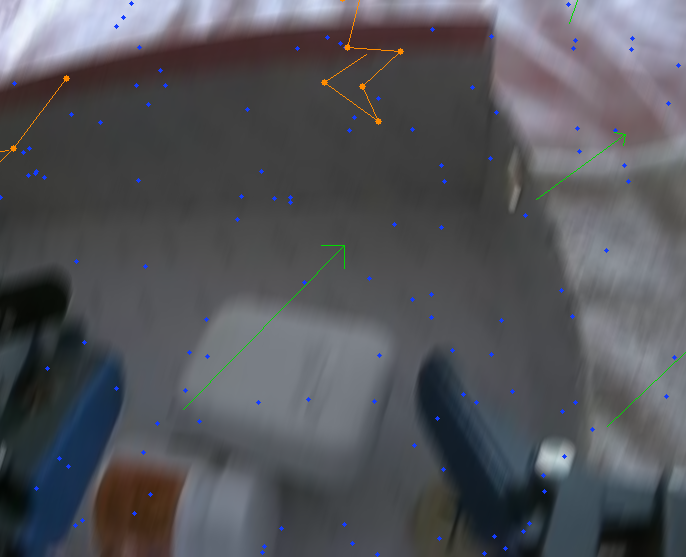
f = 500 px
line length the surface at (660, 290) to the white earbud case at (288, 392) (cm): 15.5
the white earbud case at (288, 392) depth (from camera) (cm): 11.5
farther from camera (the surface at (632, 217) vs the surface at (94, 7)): surface at (94, 7)
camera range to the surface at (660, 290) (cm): 17.0
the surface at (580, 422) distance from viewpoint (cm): 9.7
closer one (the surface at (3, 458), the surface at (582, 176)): surface at (3, 458)
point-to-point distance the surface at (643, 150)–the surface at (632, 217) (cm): 5.2
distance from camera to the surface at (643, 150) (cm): 21.7
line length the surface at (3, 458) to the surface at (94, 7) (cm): 56.5
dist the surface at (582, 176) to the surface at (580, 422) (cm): 15.0
